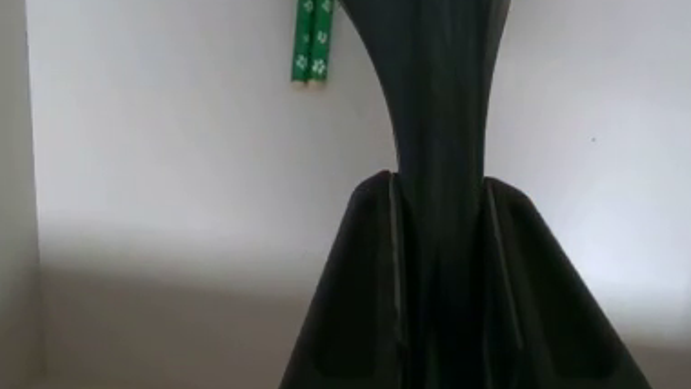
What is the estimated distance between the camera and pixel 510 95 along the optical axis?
25.1cm

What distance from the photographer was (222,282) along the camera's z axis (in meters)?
0.290

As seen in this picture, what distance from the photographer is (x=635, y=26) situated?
0.238 metres

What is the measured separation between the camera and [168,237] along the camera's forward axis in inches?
11.31

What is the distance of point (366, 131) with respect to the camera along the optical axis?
0.856ft

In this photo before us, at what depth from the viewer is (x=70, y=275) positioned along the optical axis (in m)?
0.300

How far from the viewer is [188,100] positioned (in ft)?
0.891

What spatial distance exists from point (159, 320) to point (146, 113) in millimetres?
103

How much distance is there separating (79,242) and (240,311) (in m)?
0.083

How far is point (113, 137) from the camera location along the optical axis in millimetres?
277

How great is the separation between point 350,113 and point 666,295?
168 millimetres

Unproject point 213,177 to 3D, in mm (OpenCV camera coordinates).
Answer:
(-60, -8, 278)

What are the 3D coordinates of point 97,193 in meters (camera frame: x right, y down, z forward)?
(-0.114, 0.000, 0.285)

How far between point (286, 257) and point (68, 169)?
0.107 meters

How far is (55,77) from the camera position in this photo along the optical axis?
10.65 inches

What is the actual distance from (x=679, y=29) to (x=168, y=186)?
23.3 centimetres

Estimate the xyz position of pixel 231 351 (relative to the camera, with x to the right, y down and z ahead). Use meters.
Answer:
(-0.057, 0.079, 0.302)

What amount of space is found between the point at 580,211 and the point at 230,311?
0.173 m
